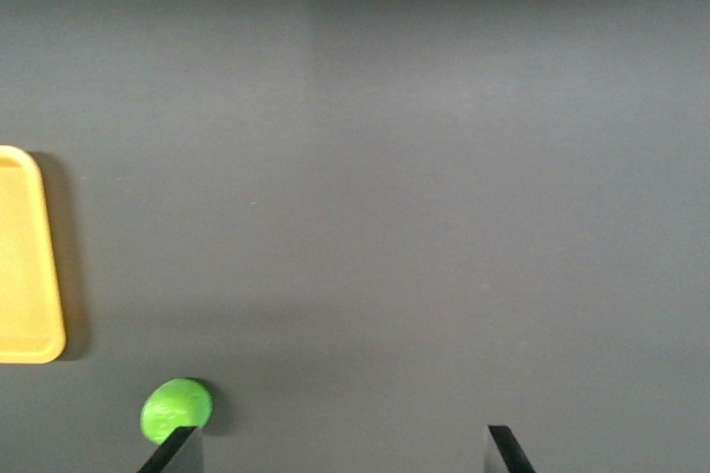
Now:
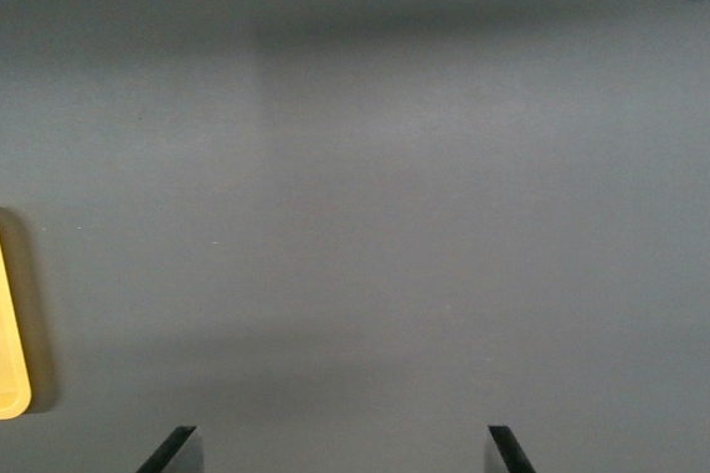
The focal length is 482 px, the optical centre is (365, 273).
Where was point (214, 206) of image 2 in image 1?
[255, 165]
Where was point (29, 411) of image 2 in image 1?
[60, 358]
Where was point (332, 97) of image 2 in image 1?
[384, 59]
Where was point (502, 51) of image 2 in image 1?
[567, 21]
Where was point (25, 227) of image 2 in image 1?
[67, 175]
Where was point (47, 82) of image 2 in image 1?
[97, 27]
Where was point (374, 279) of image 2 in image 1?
[412, 252]
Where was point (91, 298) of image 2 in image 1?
[127, 250]
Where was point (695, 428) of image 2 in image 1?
out of view
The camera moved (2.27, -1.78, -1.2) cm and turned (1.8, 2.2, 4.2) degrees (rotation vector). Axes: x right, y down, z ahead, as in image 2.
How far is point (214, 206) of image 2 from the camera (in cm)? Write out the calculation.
In image 1: (255, 165)
Lens distortion: small
With the camera's turn undone = (255, 165) rotated by (-1.8, -2.2, -4.2) degrees = (229, 189)
Disparity in y = 189 − 206 = -17 px
Pixels from centre = 189 − 273 = -84 px
Depth = (focal length × move down − pixels from centre × move ahead) ÷ disparity = (482 × (-1.78) − (-84) × (-1.2)) ÷ (-17) = (-857.96 − 100.8) ÷ (-17) = -958.76 ÷ (-17) = 56.4 cm
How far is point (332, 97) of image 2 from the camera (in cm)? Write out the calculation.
In image 1: (384, 59)
Lens distortion: small
With the camera's turn undone = (384, 59) rotated by (-1.8, -2.2, -4.2) degrees = (350, 77)
Disparity in y = 77 − 97 = -20 px
Pixels from centre = 77 − 273 = -196 px
Depth = (focal length × move down − pixels from centre × move ahead) ÷ disparity = (482 × (-1.78) − (-196) × (-1.2)) ÷ (-20) = (-857.96 − 235.2) ÷ (-20) = -1093.16 ÷ (-20) = 54.7 cm
